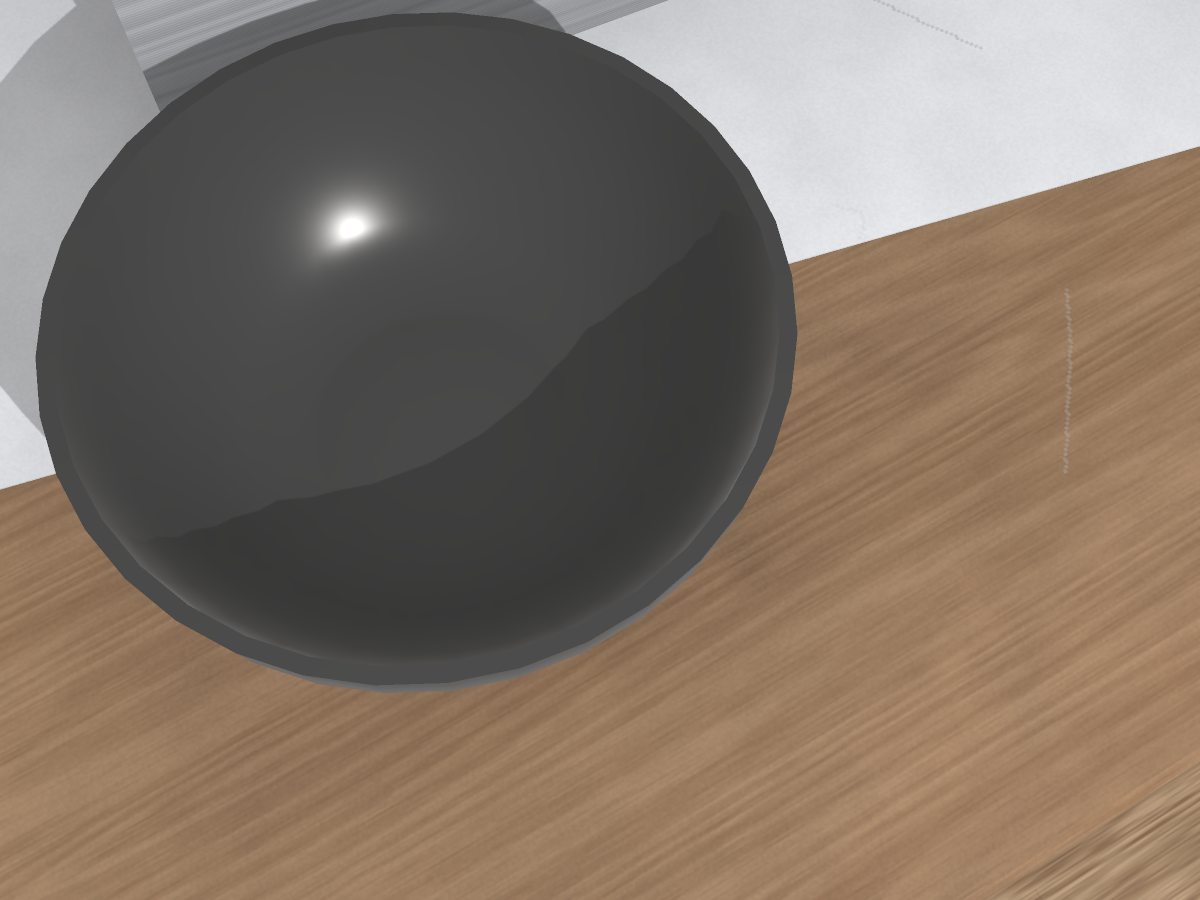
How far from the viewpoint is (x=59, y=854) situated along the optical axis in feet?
0.904

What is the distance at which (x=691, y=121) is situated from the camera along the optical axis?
0.279 meters

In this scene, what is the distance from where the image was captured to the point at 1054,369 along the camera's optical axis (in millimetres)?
313

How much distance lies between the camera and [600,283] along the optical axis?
0.309 m

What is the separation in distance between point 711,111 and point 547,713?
0.444 ft

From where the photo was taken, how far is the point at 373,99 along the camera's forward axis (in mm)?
300

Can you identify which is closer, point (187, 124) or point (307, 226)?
point (187, 124)

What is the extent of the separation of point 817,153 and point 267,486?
0.134 metres

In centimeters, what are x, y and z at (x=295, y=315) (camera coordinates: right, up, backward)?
(-6.0, 2.6, -31.0)

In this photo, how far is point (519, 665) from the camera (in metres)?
0.239

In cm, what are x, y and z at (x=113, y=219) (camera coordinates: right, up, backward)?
(-8.6, 4.1, -27.8)

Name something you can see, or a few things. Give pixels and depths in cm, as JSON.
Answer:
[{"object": "bowl", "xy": [417, 351], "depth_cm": 31.0}]

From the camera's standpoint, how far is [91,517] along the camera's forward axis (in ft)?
0.818

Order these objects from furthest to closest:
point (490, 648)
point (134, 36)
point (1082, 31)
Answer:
point (1082, 31)
point (134, 36)
point (490, 648)

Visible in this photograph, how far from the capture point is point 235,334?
0.303 meters

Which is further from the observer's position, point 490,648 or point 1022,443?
point 1022,443

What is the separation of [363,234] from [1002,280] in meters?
0.130

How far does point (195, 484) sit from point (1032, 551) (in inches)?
6.15
